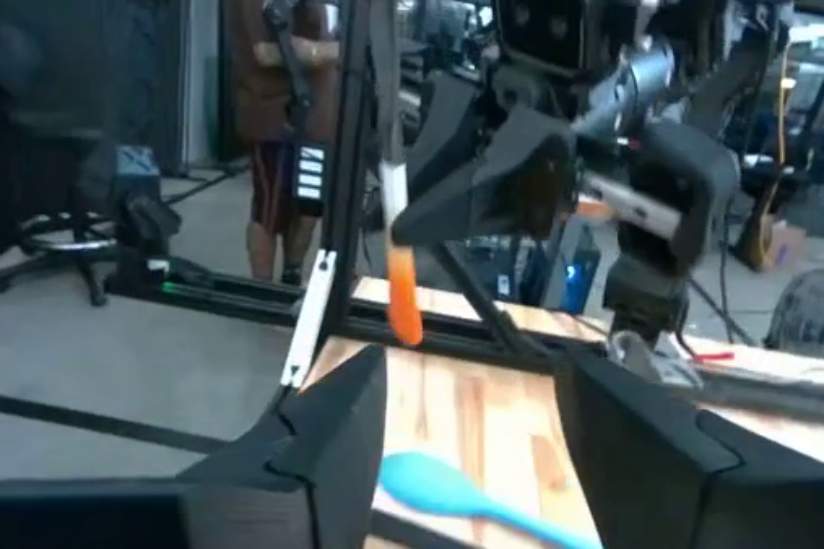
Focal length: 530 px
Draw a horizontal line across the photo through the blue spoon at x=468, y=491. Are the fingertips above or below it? above
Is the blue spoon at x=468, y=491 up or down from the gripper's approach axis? down
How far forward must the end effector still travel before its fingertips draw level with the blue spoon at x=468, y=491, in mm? 237
